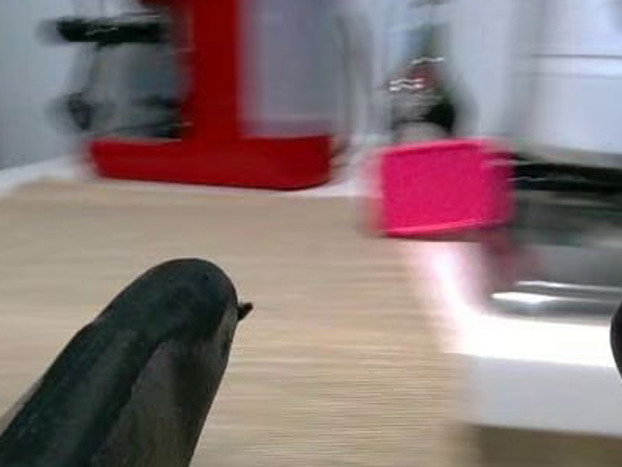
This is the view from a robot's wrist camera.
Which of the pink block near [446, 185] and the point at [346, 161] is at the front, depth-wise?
The pink block near [446, 185]
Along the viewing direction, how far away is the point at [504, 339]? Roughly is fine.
Around 26 centimetres
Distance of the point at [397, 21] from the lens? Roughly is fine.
Around 72 centimetres
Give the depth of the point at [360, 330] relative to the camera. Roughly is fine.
Around 26 centimetres
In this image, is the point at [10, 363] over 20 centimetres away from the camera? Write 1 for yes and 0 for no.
1
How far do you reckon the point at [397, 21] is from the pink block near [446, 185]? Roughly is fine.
Around 36 centimetres
